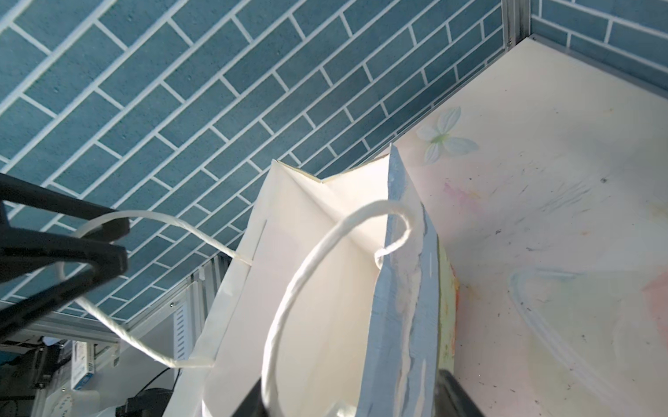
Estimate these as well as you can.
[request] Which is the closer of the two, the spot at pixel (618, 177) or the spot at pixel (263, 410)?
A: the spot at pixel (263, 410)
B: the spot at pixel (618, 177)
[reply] A
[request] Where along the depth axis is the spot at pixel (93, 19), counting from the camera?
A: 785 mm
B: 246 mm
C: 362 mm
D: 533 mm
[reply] C
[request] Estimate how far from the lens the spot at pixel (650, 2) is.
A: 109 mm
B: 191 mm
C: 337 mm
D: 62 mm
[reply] C
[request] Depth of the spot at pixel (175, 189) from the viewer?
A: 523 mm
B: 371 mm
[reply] A
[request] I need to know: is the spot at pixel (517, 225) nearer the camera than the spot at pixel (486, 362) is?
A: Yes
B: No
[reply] B
